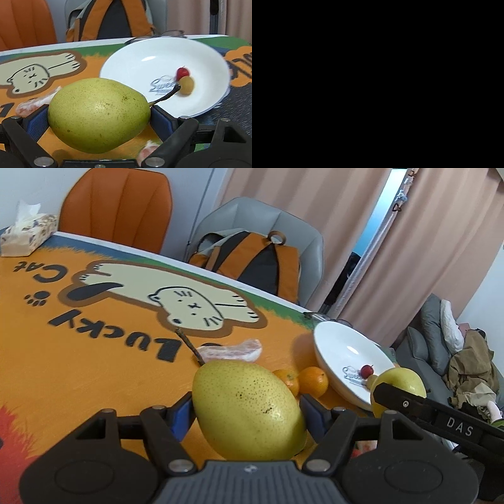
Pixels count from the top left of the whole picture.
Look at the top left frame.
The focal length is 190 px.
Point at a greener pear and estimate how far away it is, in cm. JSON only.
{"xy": [98, 114], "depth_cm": 10.9}
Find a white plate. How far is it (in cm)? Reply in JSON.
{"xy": [145, 61], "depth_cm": 34.2}
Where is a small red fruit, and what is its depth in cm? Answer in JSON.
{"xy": [182, 73], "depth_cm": 27.9}
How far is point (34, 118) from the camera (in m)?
0.109
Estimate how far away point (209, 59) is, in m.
0.282
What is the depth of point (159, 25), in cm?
68.2
